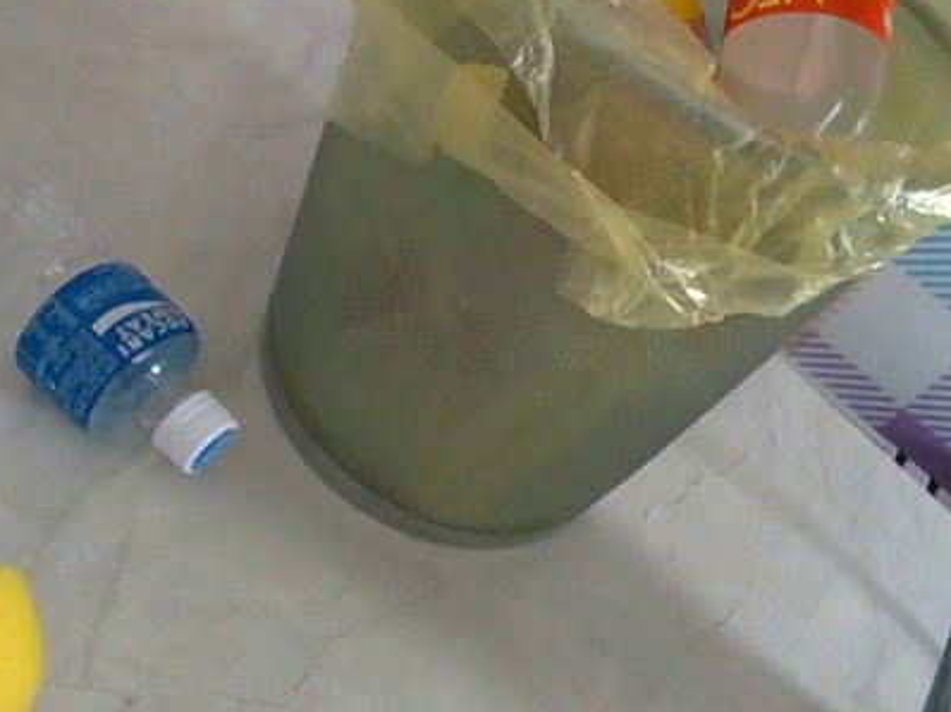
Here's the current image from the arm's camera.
Is the claw hovering to the left of the blue-labelled bottle at [108, 345]? Yes or no?
Answer: No.
Would the fingertips overshoot the blue-labelled bottle at [108, 345] if the gripper advanced 14 cm? Yes or no?
Answer: No.
